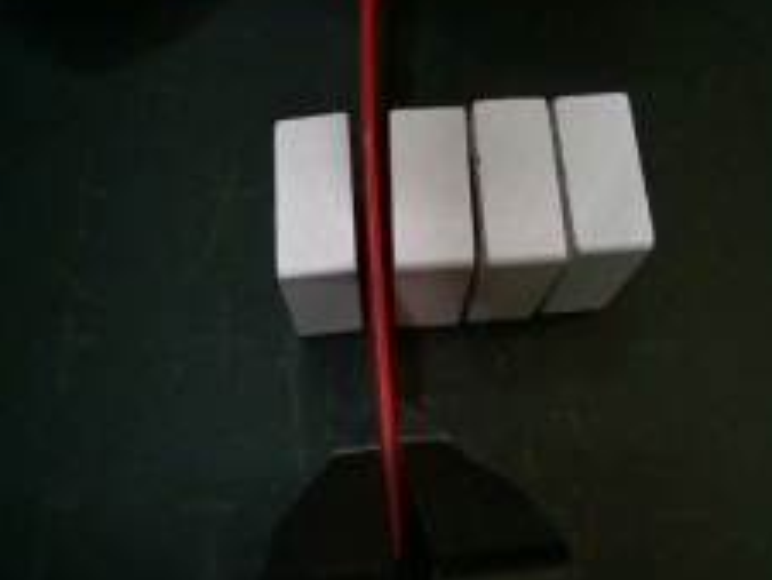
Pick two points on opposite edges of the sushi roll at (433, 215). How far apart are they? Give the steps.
Real span ≈ 2.0 cm
Opposite edges: (391, 217), (470, 215)
Span in the image = √((470 - 391)² + (217 - 215)²) = 79 px
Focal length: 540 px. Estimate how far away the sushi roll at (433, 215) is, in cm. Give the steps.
Distance from the camera = focal length × real span / span in the image = 540 × 2.0 / 79 = 13.7 cm
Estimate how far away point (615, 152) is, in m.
0.14
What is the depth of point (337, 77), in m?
0.20
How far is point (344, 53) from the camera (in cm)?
19.7
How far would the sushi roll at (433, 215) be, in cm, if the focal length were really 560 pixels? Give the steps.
Distance from the camera = focal length × real span / span in the image = 560 × 2.0 / 79 = 14.2 cm
